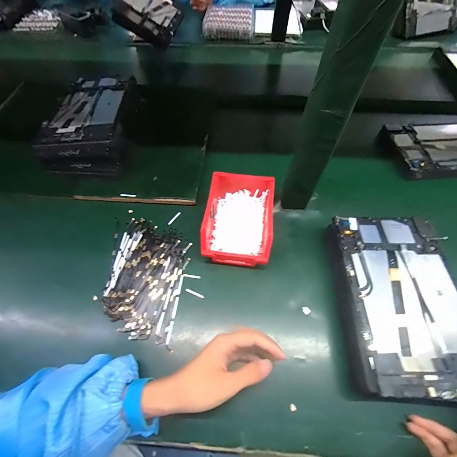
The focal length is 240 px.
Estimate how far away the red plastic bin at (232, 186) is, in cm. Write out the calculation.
Opposite edges: (238, 173), (238, 266)
True size ≈ 15.7 cm
Size in the image = 266 - 173 = 93 px
Depth = focal length × true size / size in the image = 240 × 15.7 / 93 = 40.5 cm
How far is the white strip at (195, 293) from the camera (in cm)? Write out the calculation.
Opposite edges: (185, 289), (204, 298)
True size ≈ 3.3 cm
Size in the image = √((204 - 185)² + (298 - 289)²) = 21 px
Depth = focal length × true size / size in the image = 240 × 3.3 / 21 = 37.7 cm
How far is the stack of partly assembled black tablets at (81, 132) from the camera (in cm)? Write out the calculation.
Opposite edges: (40, 126), (134, 125)
True size ≈ 20.4 cm
Size in the image = √((134 - 40)² + (126 - 125)²) = 94 px
Depth = focal length × true size / size in the image = 240 × 20.4 / 94 = 52.1 cm
